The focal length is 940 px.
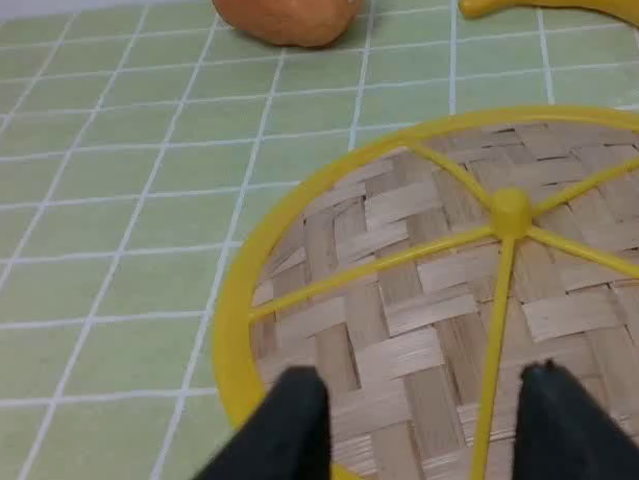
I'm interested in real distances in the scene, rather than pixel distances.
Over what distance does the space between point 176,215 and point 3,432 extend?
0.12 meters

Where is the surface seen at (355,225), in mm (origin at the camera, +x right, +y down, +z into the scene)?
(14, -5, 351)

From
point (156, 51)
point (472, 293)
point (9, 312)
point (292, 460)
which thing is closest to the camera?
point (292, 460)

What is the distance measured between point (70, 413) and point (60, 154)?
17.9 centimetres

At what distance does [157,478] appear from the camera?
12.22 inches

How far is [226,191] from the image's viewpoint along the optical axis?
429 millimetres

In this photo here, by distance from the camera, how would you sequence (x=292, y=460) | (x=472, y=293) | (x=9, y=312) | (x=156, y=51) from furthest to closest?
(x=156, y=51)
(x=9, y=312)
(x=472, y=293)
(x=292, y=460)

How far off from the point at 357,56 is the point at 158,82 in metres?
0.11

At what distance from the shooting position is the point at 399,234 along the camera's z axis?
33.8 centimetres

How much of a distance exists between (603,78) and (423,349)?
207mm

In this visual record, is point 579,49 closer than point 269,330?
No

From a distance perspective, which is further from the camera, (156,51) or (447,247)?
(156,51)

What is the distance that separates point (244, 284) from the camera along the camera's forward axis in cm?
34.8

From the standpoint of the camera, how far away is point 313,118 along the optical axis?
1.518ft

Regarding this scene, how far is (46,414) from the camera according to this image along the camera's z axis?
0.34 meters

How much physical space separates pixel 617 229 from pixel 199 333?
158 mm

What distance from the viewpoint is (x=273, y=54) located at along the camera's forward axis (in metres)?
0.52

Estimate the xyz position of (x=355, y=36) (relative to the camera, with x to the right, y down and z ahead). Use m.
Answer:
(0.020, -0.113, 0.517)

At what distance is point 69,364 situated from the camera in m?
0.36

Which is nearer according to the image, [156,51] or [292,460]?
[292,460]

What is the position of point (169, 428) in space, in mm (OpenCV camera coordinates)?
(-50, 63, 325)

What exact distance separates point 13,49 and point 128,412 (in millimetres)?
322

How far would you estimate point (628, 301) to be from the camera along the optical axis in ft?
0.96
